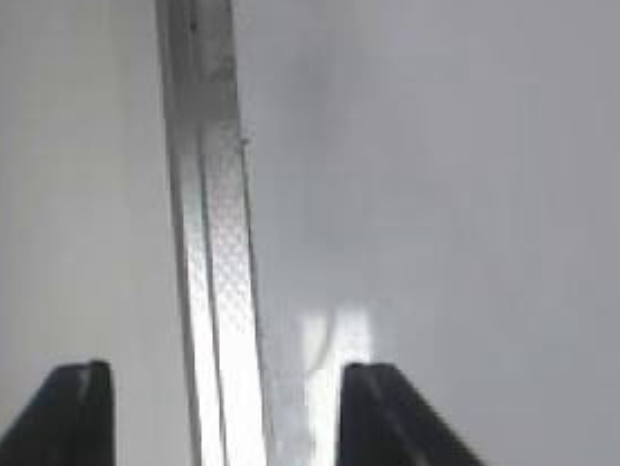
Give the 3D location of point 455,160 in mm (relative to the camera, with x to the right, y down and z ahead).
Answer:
(36, -18, 282)

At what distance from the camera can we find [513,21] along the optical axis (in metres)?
0.280

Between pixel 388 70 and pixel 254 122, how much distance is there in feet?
0.118

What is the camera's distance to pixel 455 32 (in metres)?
0.278

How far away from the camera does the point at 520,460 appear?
0.958 ft

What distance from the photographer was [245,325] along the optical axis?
11.01 inches

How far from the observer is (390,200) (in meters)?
0.281

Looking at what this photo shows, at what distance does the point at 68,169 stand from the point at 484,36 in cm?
11.0

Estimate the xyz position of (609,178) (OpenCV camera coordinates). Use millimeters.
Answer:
(74, -14, 287)

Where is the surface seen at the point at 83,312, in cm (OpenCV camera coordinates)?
(-5.7, 2.0, 27.8)

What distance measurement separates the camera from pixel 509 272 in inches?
11.27

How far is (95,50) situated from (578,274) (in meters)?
0.134

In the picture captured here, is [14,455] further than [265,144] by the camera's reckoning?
No

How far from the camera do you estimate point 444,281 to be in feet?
0.934

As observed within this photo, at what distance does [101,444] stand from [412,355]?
7.26 inches

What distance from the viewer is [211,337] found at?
279 millimetres

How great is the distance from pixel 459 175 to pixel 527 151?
18mm

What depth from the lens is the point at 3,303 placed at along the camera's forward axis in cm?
27.5

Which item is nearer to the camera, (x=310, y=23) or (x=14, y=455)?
(x=14, y=455)

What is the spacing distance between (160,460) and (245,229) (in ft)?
0.207
